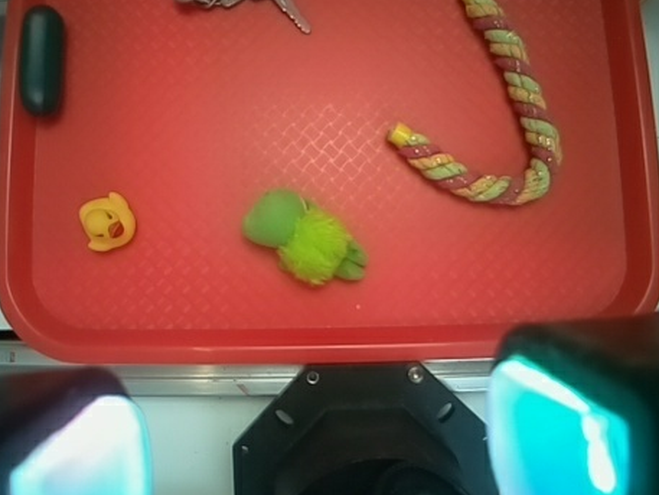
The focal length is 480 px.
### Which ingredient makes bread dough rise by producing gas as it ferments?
Yeast

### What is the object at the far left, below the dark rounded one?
It is a small yellow rubber duck with a red beak.

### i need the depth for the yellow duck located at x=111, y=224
The yellow duck located at x=111, y=224 sits about 27.5 cm away.

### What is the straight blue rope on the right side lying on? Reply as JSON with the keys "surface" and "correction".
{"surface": "red tray", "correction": "The rope is not straight or blue; it is curved, with twisted strands of yellow, green and dark red."}

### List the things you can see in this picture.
Tray, rope, green plush toy, toy duck, dark rounded object, keys, gripper

